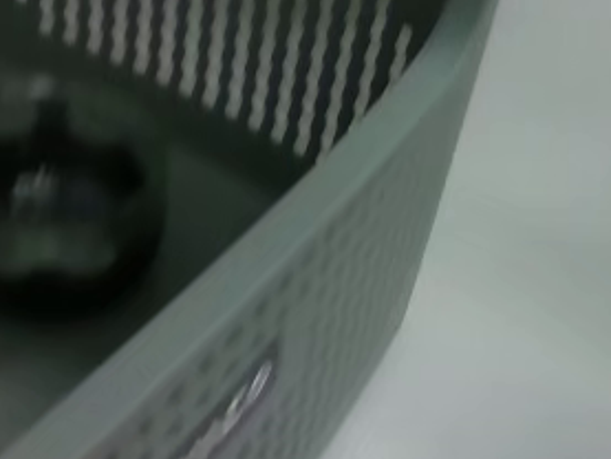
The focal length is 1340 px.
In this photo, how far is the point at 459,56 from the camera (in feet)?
1.042

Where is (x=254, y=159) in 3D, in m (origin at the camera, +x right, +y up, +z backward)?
(-0.019, 0.026, -0.502)

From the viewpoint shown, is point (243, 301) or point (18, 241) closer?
point (243, 301)

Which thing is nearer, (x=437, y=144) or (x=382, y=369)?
(x=437, y=144)

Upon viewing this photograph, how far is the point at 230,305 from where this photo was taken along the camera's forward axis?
25.0 centimetres

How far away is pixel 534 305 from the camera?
0.488 m

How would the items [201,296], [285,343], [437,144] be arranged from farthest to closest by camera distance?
[437,144] → [285,343] → [201,296]

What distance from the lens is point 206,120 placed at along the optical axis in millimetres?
503

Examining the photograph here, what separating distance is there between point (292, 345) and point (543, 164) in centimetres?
25.7

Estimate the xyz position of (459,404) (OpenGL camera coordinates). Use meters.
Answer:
(0.052, -0.059, -0.448)

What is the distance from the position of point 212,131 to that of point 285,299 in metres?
0.214

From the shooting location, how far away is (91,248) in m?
0.432

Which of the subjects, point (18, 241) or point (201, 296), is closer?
point (201, 296)

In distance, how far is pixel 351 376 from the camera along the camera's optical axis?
39.7 centimetres

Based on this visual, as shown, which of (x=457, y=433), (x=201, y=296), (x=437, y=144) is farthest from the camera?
(x=457, y=433)

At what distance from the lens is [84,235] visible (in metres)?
0.429

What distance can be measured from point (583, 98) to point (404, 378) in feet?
0.644

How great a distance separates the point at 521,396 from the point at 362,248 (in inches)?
5.36

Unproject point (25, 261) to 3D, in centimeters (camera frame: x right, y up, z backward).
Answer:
(-8.8, -1.0, -43.0)

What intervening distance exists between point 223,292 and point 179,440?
0.043m

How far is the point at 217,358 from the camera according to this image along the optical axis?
10.86 inches

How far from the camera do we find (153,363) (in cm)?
23.7

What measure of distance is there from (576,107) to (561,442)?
19.2 centimetres
